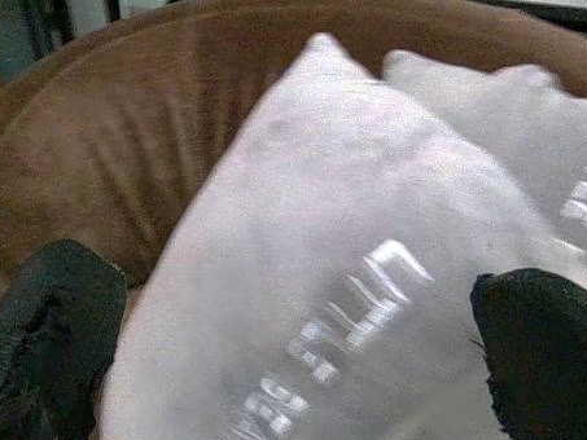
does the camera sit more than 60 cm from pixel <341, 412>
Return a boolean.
False
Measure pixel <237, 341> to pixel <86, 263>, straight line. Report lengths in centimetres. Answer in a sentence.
Measured point to point, pixel <237, 341> and pixel <86, 263> are 20.4 cm apart.
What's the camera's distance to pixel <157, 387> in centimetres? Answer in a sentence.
The distance from the camera to pixel <157, 387> comes out to 33.3 cm.
